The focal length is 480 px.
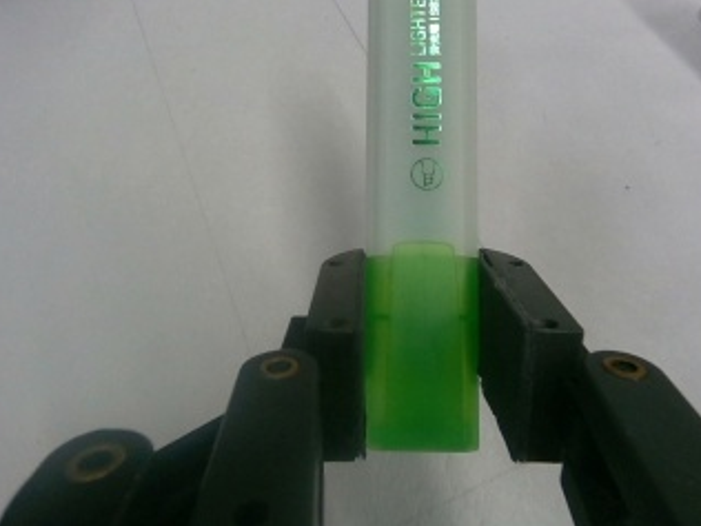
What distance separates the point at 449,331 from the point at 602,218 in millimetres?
124

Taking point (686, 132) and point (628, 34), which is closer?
point (686, 132)

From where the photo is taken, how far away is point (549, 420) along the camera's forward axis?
73 millimetres

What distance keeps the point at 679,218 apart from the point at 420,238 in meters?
0.143

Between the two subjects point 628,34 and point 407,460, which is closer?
point 407,460

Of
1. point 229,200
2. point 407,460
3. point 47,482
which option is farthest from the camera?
point 229,200

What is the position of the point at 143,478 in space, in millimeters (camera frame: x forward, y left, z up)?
(57, 24, -25)

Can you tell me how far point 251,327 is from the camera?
6.84 inches

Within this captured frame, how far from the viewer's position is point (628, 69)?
204mm

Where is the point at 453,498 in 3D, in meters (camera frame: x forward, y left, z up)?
(0.146, -0.032, -0.072)

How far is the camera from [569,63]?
0.209 metres

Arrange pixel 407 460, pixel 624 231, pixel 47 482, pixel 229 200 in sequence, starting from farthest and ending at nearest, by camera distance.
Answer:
pixel 229 200, pixel 624 231, pixel 407 460, pixel 47 482

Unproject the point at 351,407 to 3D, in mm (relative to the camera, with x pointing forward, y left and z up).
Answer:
(75, 0, -23)

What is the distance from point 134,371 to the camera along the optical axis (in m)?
0.171

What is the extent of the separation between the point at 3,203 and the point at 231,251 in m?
0.101

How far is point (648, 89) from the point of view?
199 millimetres

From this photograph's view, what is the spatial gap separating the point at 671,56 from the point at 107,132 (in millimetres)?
251

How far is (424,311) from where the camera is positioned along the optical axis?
86mm

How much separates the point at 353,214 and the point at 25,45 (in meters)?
0.187

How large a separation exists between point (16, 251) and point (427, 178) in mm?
180

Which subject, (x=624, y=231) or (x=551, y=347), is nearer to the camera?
(x=551, y=347)

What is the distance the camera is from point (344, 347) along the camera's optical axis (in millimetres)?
73

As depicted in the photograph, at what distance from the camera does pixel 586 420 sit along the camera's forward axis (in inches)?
2.57
